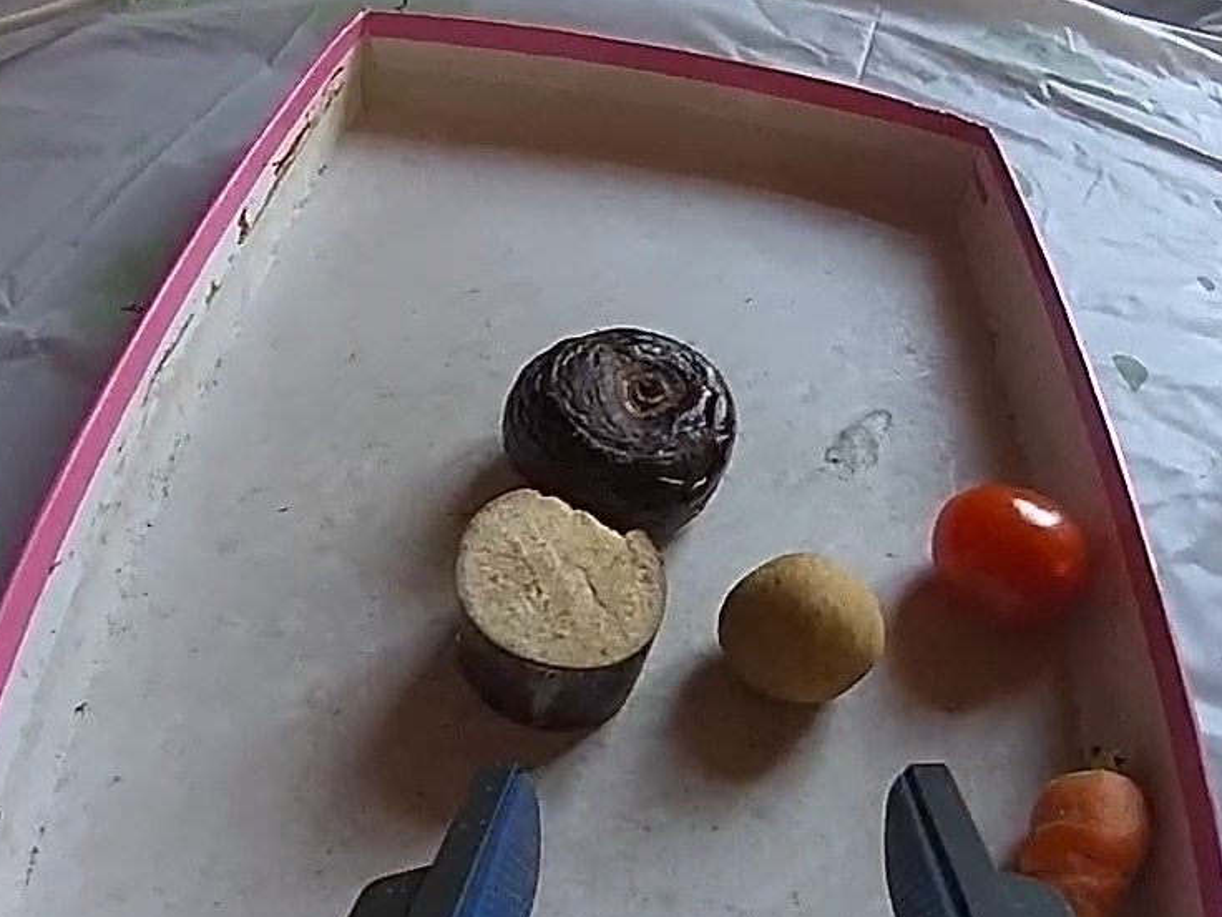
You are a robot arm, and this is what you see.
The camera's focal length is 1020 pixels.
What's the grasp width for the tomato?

0.031 m

